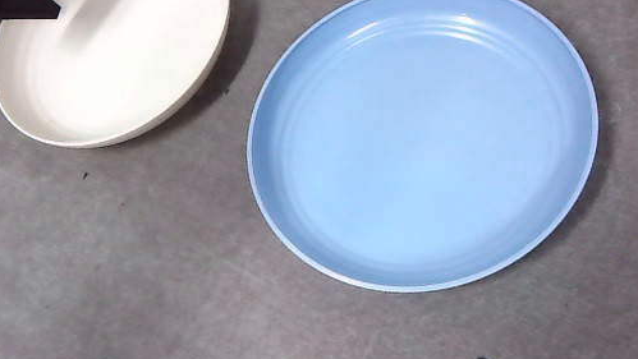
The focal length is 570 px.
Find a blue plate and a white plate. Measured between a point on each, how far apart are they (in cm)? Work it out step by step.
Blue plate: at (422, 146), depth ≈ 35.4 cm
White plate: at (92, 77), depth ≈ 44.5 cm
Difference in the image plane ≈ 24.3 cm
Depth difference = 44.5 - 35.4 = 9.1 cm
Distance = √(difference in the image plane² + depth difference²) = √(24.3² + 9.1²) = 25.9 cm
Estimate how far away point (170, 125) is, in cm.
42.0
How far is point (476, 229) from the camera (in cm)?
32.8
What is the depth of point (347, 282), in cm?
34.6
